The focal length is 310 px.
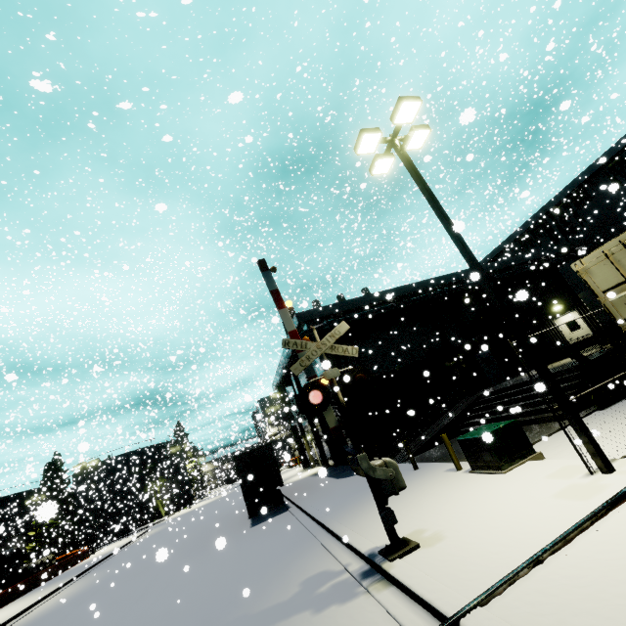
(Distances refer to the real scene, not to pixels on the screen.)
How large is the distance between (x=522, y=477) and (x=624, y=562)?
14.1 feet

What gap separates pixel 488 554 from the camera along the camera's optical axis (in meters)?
5.08

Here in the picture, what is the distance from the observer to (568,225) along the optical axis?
32.5m

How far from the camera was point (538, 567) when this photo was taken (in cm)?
427

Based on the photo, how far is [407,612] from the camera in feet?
15.6

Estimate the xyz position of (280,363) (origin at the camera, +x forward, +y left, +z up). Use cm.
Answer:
(3142, 329, -506)

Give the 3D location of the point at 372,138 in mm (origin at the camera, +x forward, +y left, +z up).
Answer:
(9156, -1731, 5107)

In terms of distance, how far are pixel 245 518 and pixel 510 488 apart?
58.3 feet

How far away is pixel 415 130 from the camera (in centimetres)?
946

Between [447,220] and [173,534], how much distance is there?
3212cm

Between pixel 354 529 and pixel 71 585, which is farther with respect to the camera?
pixel 71 585

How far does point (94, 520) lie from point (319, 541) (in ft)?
199

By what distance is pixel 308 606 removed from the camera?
6.26 m

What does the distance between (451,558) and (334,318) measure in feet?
59.8

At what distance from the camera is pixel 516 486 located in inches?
287

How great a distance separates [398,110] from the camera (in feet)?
28.2

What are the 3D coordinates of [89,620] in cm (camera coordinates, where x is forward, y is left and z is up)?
(1138, 813, -1119)

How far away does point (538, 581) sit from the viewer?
4031mm

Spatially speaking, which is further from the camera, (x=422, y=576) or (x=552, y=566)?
(x=422, y=576)

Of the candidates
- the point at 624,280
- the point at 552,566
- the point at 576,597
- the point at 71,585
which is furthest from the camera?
the point at 71,585

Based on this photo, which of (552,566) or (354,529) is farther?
(354,529)

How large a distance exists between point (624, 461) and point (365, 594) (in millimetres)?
5871

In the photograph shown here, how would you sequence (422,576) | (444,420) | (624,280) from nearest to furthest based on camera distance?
(422,576) < (624,280) < (444,420)
